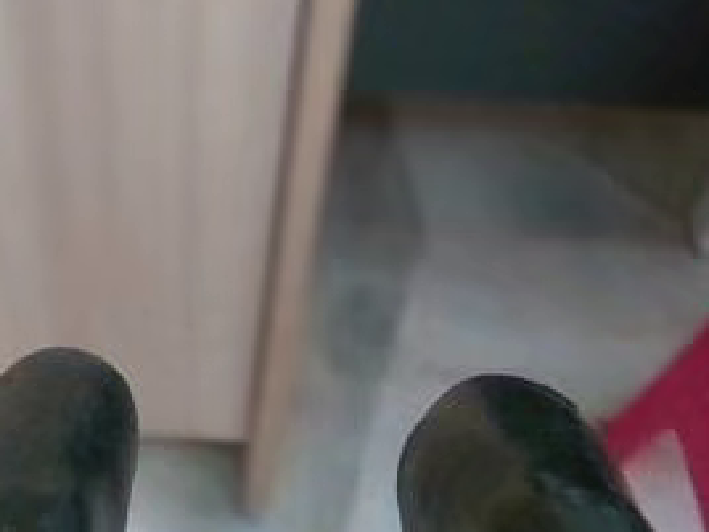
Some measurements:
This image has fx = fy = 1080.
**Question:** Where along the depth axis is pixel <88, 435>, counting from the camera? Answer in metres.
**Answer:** 0.088m from the camera.

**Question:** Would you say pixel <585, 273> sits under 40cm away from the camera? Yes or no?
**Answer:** no

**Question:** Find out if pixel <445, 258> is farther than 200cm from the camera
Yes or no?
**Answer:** no

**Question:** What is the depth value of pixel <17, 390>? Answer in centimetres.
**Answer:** Roughly 9.4cm.

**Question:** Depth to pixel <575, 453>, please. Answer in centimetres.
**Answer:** 8.5cm.

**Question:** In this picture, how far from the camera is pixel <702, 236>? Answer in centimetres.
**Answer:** Roughly 92.0cm from the viewpoint.

